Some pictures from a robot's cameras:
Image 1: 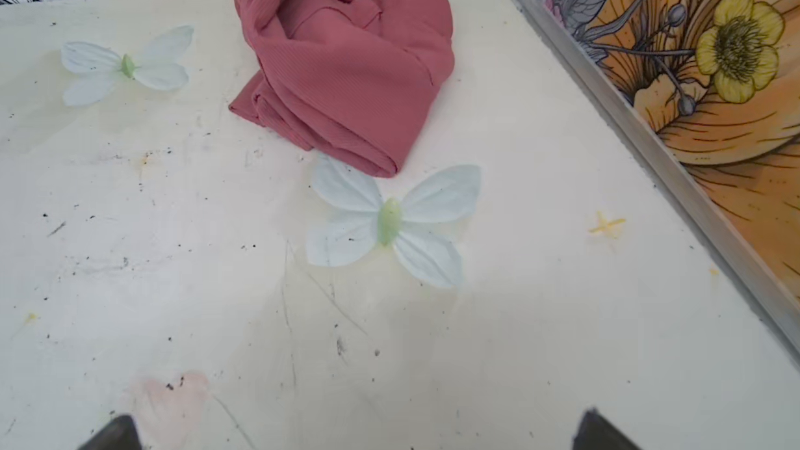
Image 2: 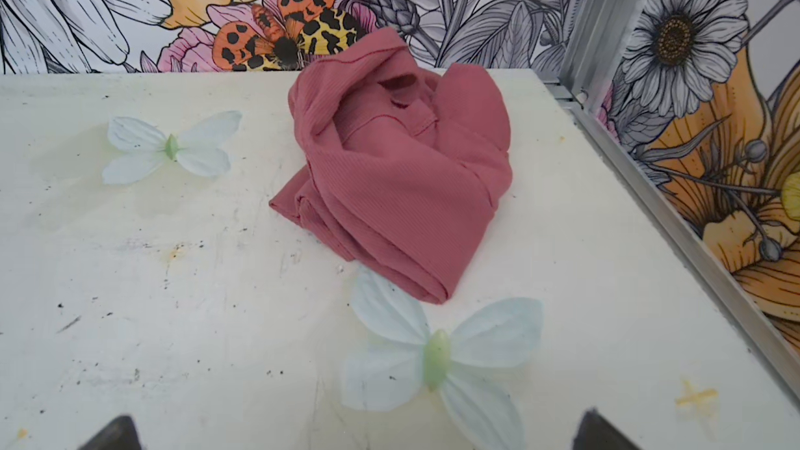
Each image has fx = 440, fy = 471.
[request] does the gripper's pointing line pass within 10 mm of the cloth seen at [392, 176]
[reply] no
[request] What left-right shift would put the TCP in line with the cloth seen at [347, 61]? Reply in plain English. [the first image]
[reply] The arm's lateral step to align the jaws with the cloth seen at [347, 61] is 2 mm left.
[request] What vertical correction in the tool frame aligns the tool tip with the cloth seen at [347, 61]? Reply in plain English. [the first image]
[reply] In the wrist view, the vertical jog that puts the tool tip in line with the cloth seen at [347, 61] is 38 mm up.
